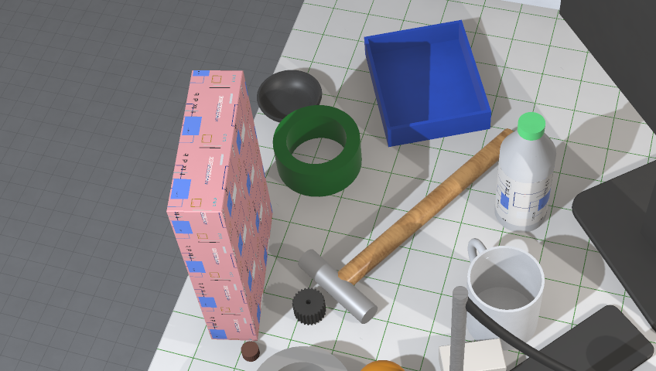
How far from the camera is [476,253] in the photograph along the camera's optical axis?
4.261 ft

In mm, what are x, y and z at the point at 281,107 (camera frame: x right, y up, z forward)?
(-63, 105, 1492)

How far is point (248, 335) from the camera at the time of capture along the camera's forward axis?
129.0 cm

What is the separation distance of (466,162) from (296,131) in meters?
0.221

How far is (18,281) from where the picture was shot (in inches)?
90.05

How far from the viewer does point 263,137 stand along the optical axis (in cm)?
147.0

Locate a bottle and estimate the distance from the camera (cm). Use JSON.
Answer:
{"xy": [524, 175], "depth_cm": 126.0}

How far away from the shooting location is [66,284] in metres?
2.275

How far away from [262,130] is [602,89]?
1.486ft

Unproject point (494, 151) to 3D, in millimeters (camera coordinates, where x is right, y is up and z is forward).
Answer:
(210, 43, 1401)

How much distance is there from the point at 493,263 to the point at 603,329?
0.147 meters

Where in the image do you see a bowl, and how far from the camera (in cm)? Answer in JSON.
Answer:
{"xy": [288, 93], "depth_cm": 150.4}

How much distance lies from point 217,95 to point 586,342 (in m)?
0.501

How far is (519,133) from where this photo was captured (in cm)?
123.5

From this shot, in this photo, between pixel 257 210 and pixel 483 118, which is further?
pixel 483 118

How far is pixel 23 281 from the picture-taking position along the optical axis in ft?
7.501

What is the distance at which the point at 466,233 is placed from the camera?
1.364 metres

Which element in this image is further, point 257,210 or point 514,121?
point 514,121

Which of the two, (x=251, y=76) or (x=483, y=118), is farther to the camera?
(x=251, y=76)
